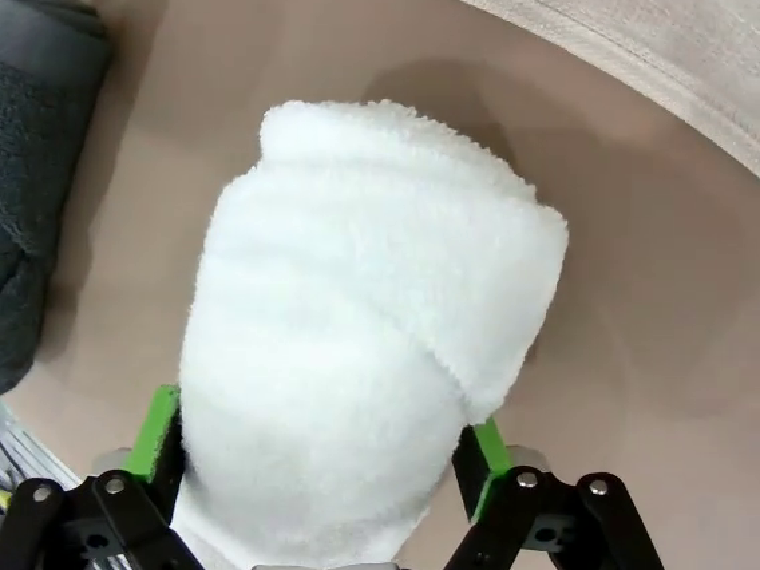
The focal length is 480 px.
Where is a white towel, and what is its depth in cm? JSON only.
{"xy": [377, 273], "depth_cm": 10.1}
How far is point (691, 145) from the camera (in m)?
0.117
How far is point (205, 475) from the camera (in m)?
0.116
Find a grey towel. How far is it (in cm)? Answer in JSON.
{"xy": [18, 55], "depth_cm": 13.5}
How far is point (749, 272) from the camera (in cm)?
11.6
